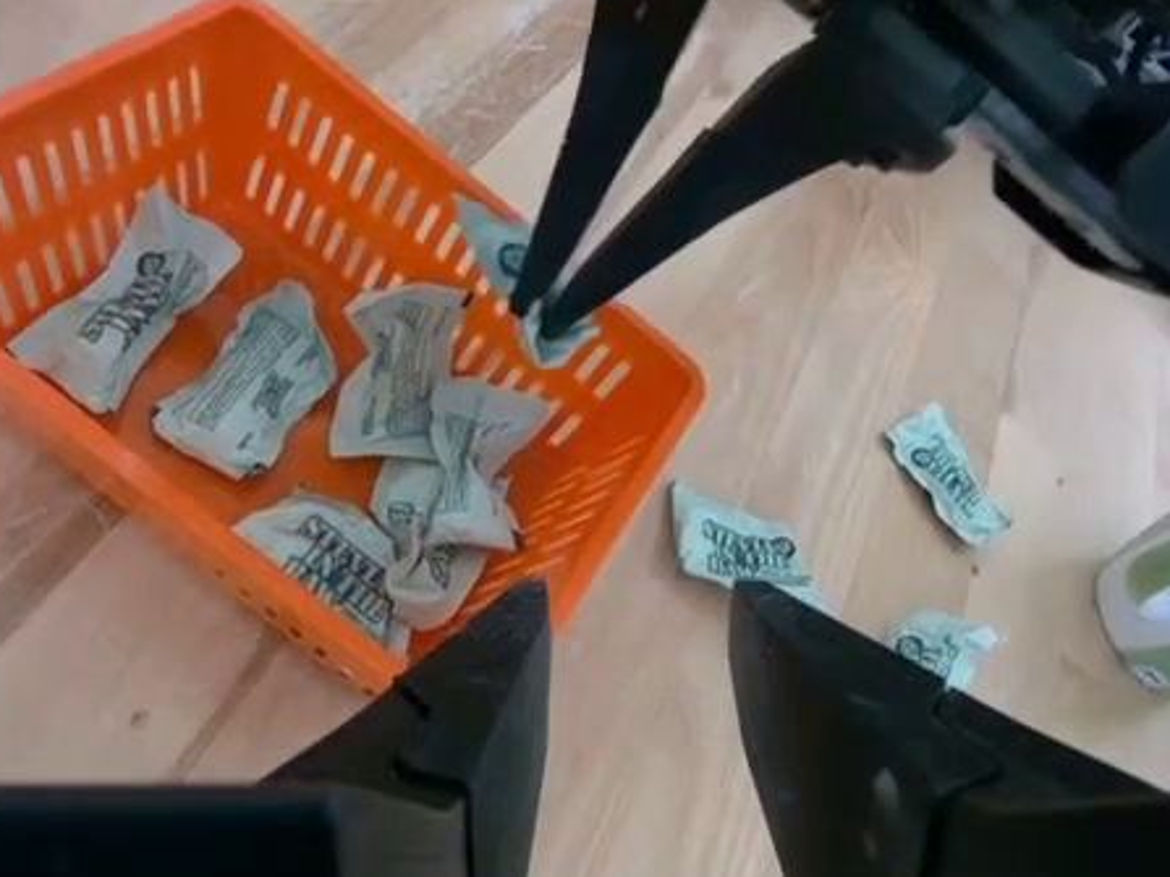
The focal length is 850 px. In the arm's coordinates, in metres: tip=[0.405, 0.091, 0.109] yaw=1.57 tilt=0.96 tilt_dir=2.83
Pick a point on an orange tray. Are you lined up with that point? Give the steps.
Orange tray: pixel (210, 108)
Spot straight below the gripper: (399, 777)
Offset right in the picture: about -0.076 m
Offset up in the picture: about 0.150 m
Picture right, in the arm's axes = (cos(yaw), sin(yaw)) = (cos(1.57), sin(1.57)) = (0.001, 1.000)
Picture up, in the arm's axes = (-sin(yaw), cos(yaw)) = (-1.000, 0.001)
Move = offset right * picture right + offset up * picture up = -0.076 * (0.001, 1.000) + 0.150 * (-1.000, 0.001) = (-0.150, -0.076) m
Goal = tip + move = (0.405, 0.091) + (-0.150, -0.076) = (0.255, 0.015) m
Length of the move = sqrt((-0.150)^2 + (-0.076)^2) = 0.168 m
Lined up (within 0.02 m)? 0.168 >= 0.02, so no
